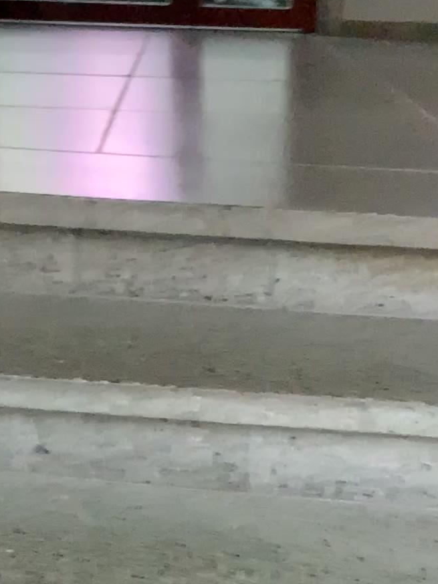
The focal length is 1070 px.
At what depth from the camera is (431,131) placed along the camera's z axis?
231 centimetres

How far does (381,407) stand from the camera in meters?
1.35

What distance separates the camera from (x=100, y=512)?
4.53 feet

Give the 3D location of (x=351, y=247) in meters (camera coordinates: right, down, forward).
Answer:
(0.20, -0.07, 1.60)

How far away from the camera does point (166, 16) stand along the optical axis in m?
5.09

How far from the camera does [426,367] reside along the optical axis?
1453 mm

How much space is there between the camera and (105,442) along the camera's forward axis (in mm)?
1436

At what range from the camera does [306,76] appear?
133 inches

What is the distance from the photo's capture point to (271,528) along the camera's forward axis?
4.43ft

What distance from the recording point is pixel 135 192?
1677mm

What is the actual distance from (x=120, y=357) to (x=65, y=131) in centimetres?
87

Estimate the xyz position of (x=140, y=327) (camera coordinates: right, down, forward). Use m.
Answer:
(-0.12, 0.05, 1.59)

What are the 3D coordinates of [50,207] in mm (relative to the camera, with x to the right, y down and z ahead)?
(-253, -126, 1643)
